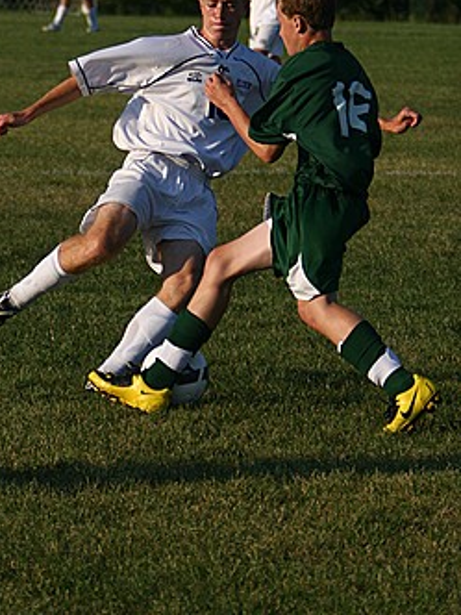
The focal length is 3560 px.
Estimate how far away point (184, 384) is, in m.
11.094
